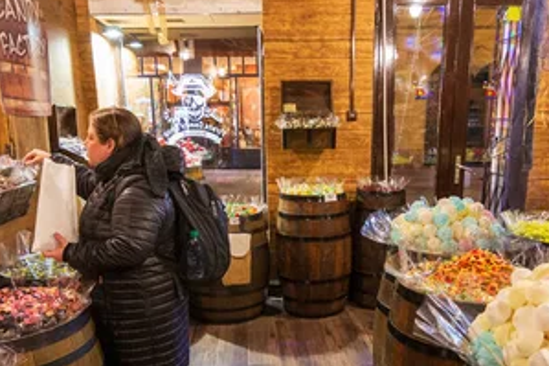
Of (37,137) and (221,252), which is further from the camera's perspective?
(37,137)

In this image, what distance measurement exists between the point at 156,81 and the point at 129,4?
87 cm

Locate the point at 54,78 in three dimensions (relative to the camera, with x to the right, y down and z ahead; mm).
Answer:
(-1422, -657, 3586)

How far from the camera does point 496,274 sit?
197cm

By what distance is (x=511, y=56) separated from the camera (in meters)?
4.73

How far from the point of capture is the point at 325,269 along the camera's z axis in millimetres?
4109

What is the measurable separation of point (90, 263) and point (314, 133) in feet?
9.21

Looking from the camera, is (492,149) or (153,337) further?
(492,149)

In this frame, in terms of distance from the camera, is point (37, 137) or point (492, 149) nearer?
point (37, 137)

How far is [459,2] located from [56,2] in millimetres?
3236

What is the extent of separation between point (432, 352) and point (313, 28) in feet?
11.3

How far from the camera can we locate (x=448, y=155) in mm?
4880

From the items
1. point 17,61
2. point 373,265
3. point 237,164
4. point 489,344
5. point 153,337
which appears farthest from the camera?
point 237,164

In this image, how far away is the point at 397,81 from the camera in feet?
16.3

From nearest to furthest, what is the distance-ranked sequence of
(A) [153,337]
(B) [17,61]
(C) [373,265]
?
(A) [153,337] → (B) [17,61] → (C) [373,265]

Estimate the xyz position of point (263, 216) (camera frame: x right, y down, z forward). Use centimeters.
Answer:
(-8, 28, 428)

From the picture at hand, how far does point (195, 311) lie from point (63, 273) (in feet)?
6.31

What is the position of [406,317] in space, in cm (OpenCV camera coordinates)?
(47, 48, 181)

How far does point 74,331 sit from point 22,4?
187 centimetres

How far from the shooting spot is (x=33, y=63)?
9.92 ft

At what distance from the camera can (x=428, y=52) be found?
4.91 meters

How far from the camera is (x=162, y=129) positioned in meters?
5.10

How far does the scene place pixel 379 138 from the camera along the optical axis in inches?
189
